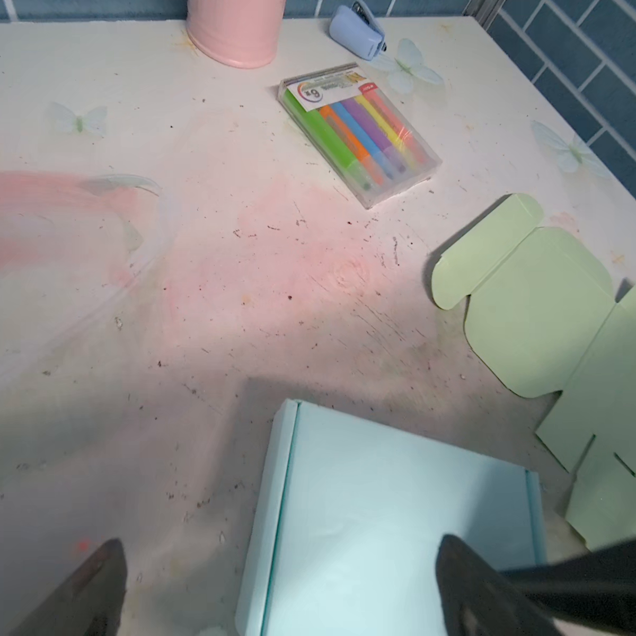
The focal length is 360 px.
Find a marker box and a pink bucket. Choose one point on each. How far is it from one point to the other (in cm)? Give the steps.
Marker box: pixel (346, 115), depth: about 34.0 cm
Pink bucket: pixel (233, 29), depth: about 32.8 cm
Gap across the image: about 12.5 cm
Depth gap = 34.0 - 32.8 = 1.2 cm
Total distance = sqrt(gap across the image^2 + depth gap^2) = sqrt(12.5^2 + 1.2^2) = 12.6 cm
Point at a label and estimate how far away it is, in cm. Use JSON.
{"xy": [318, 91], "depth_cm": 34.1}
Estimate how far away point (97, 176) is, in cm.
26.8
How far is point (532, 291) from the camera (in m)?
0.33
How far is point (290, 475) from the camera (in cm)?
17.3
